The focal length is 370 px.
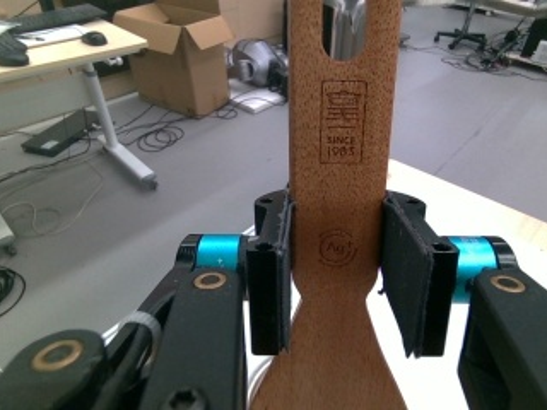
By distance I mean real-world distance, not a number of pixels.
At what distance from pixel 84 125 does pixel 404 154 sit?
5.889 ft

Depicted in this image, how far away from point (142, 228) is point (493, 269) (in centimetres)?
158.4

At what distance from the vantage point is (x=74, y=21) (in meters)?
1.496

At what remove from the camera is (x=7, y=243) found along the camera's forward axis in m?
1.427

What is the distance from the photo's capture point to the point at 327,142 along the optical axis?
0.284ft

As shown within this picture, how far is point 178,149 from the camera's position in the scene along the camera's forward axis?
6.638 ft

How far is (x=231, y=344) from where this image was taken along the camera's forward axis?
56mm

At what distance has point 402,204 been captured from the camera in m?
0.091

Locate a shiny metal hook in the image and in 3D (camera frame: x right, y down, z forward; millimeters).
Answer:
(349, 21), at (17, -42, 83)

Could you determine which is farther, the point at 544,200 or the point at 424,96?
the point at 424,96

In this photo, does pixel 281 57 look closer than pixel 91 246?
No

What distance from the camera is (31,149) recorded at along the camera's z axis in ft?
6.549

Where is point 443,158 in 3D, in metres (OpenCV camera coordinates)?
(0.936, -0.259, 1.972)

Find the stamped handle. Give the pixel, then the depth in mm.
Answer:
[341,128], 86 mm

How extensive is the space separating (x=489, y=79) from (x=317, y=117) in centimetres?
342.0

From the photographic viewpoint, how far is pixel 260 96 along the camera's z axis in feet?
8.104

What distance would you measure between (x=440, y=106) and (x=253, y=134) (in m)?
1.318

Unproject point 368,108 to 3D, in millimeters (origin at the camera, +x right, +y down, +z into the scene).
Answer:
(22, -23, 85)

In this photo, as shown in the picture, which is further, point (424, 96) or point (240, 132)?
point (424, 96)
